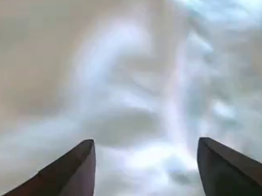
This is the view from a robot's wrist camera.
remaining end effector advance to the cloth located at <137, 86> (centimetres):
8.2
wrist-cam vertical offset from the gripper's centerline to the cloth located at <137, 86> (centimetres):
0.8 up
